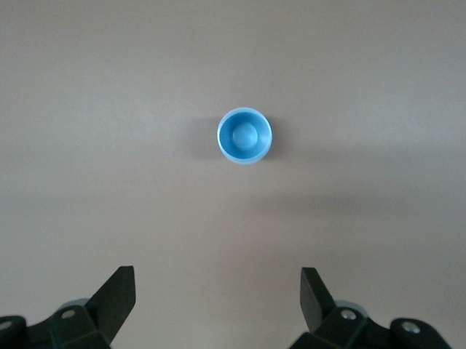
Q: From the fingertips, how would one move along the gripper's axes to arrive at the blue cup located at <243, 136>?
a: 2 cm right, then 11 cm up, then 35 cm forward
b: 2 cm left, then 11 cm down, then 35 cm forward
c: 2 cm left, then 11 cm up, then 35 cm forward
d: 2 cm right, then 11 cm down, then 35 cm forward
A: a
